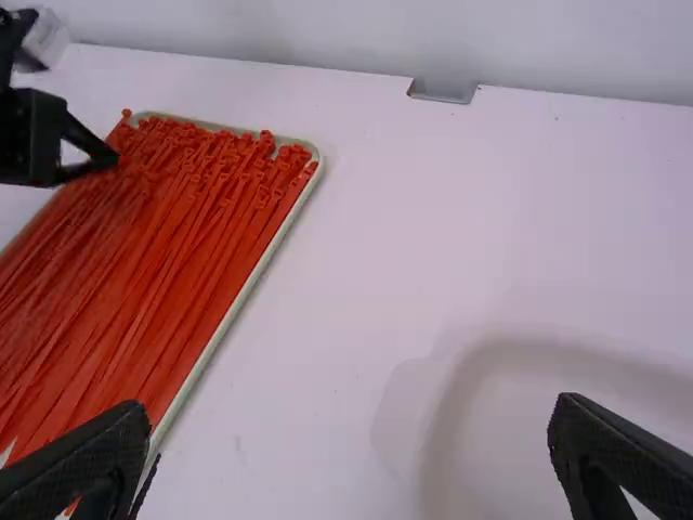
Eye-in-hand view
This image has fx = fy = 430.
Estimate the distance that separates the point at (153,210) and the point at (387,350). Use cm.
25.2
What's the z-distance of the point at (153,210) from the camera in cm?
38.8
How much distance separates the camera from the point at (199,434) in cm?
28.3
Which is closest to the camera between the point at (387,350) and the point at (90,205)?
point at (387,350)
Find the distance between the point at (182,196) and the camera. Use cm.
38.7
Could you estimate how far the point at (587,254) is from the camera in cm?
29.6
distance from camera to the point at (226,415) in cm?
28.7
